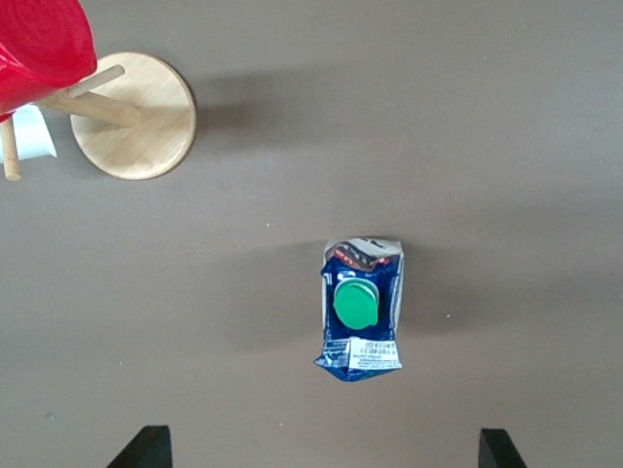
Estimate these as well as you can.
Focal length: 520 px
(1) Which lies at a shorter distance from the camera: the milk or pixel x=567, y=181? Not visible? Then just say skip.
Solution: the milk
